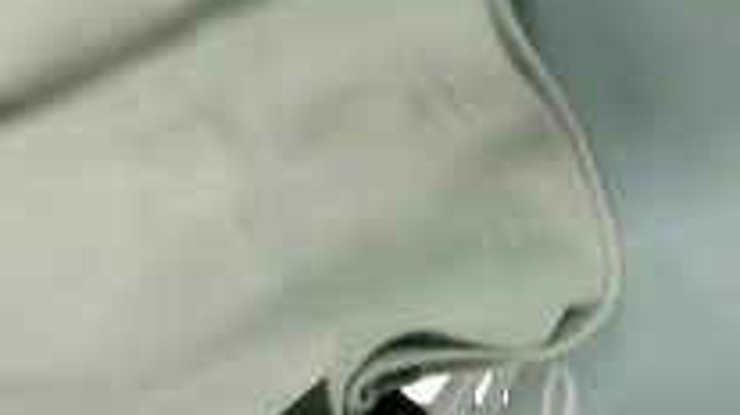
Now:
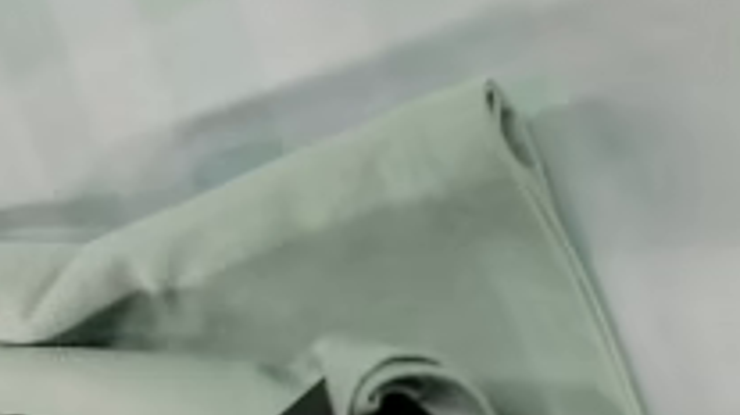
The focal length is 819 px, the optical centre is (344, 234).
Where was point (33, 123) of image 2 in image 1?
out of view
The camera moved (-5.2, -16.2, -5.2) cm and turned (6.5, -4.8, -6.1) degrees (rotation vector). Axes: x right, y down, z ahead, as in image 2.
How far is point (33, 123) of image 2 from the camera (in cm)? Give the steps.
In image 1: out of view, so can't triangulate
Depth by eye ~ 29.7 cm
